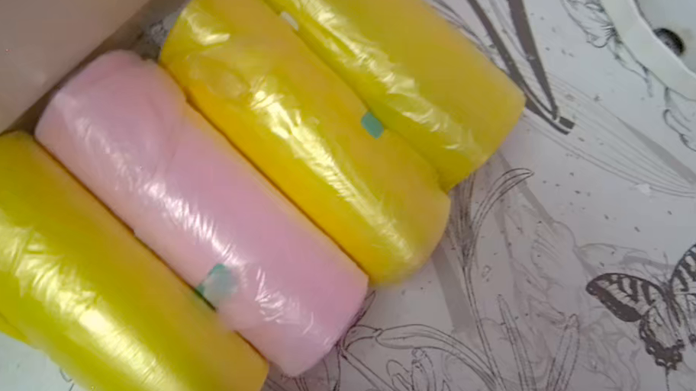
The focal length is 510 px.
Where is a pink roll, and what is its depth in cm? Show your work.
Position in the image: (120, 126)
Edges: (73, 77), (338, 339)
Size in the image = √((338 − 73)² + (339 − 77)²) = 373 px
True size ≈ 13.0 cm
Depth = focal length × true size ÷ size in the image = 510 × 13.0 ÷ 373 = 17.8 cm
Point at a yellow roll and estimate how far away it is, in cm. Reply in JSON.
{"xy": [59, 276], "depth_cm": 17.1}
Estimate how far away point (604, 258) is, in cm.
26.8
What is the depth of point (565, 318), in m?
0.26
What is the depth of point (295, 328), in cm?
18.6
